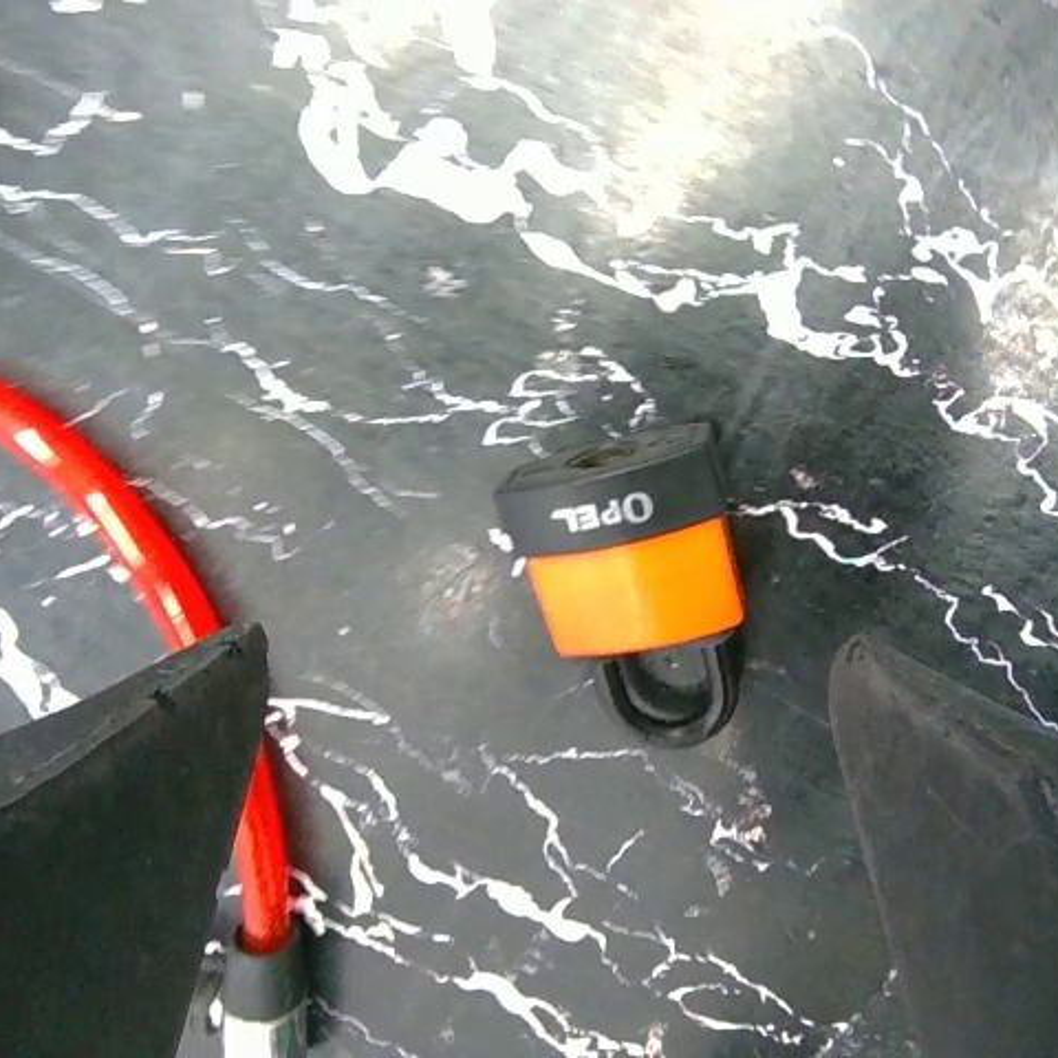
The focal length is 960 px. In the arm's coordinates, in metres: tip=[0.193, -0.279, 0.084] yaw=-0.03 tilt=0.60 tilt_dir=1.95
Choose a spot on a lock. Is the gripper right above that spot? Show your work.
Lock: pixel (629, 554)
Going straight down, the gripper lands at: (610, 552)
Offset right in the image: about 0.004 m
Offset up in the image: about 0.000 m
Image right, in the arm's axes = (cos(yaw), sin(yaw)) = (cos(-0.03), sin(-0.03)) = (1.000, -0.030)
Image up, in the arm's axes = (-sin(yaw), cos(yaw)) = (0.030, 1.000)
Move = offset right * image right + offset up * image up = 0.004 * (1.000, -0.030) + 0.000 * (0.030, 1.000) = (0.004, 0.000) m
Target = tip + move = (0.193, -0.279) + (0.004, 0.000) = (0.197, -0.279) m
Length of the move = sqrt(0.004^2 + 0.000^2) = 0.004 m
Lined up (within 0.02 m)? 0.004 < 0.02, so yes
